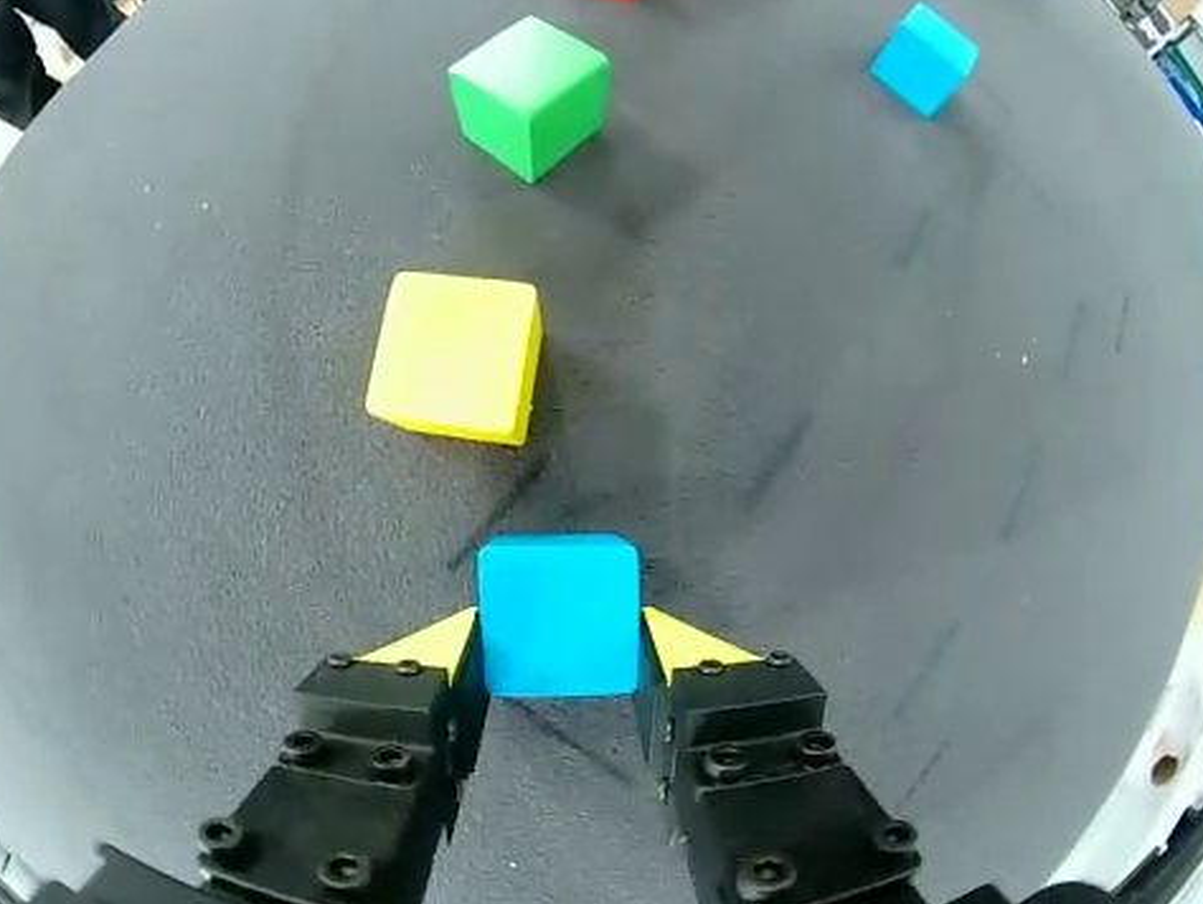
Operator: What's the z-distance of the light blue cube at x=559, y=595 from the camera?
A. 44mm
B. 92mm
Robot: B.
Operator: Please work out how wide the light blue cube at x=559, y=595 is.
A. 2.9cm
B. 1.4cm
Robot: A.
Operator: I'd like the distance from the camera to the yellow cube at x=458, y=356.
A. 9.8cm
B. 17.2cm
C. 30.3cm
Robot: A.
